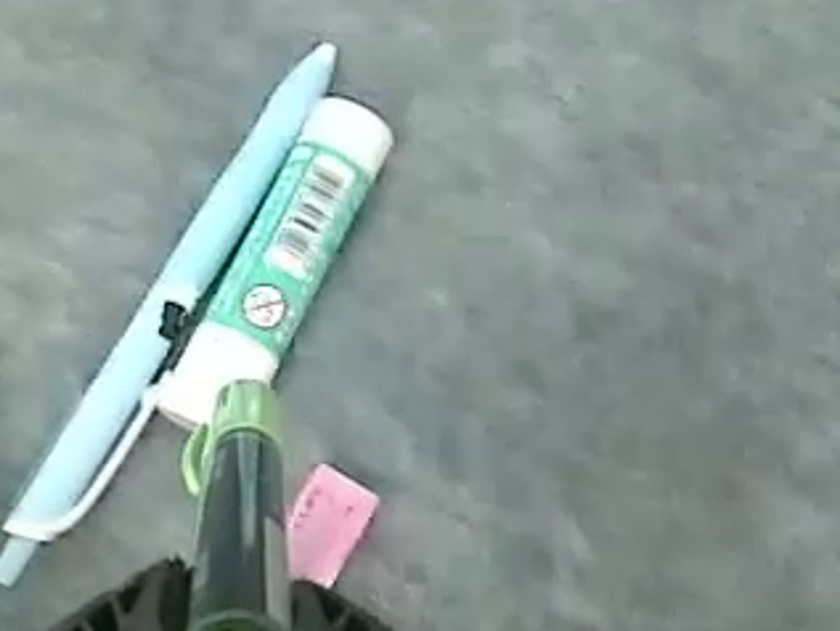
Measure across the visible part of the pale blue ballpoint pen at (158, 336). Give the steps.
Physical size: about 14.4 cm
Edges: (4, 584), (336, 53)
Size in the image = sqrt((336 - 4)^2 + (584 - 53)^2) = 626 px
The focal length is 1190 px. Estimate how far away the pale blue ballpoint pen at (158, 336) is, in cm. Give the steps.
Distance = focal length * physical size / size in the image = 1190 * 14.4 / 626 = 27.4 cm
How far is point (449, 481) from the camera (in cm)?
27.3
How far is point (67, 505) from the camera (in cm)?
25.5
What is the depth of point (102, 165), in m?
0.275
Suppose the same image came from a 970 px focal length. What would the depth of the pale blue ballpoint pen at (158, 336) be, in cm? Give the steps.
Distance = focal length * physical size / size in the image = 970 * 14.4 / 626 = 22.3 cm
